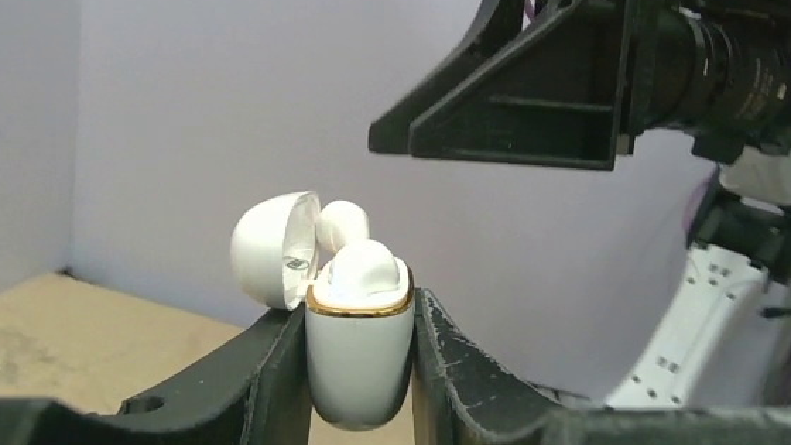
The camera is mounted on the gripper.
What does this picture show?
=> A dark gripper holds a small white case with a gold-coloured rim and an open lid, while another black gripper on a robot arm is seen nearby against a pale wall.
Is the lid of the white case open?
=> Yes, it's open.
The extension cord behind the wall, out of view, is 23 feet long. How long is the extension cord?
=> 23 feet
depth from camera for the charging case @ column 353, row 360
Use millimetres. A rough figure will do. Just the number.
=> 108
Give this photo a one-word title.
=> Grasp
